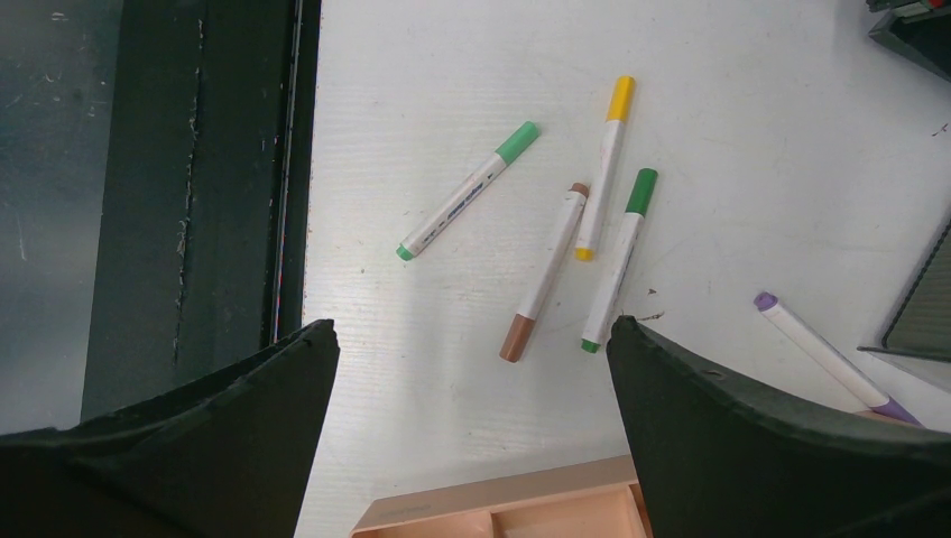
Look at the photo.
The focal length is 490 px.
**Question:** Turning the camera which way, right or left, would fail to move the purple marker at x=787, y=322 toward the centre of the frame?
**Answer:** Left

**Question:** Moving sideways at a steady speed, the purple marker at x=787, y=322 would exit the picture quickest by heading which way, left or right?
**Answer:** Right

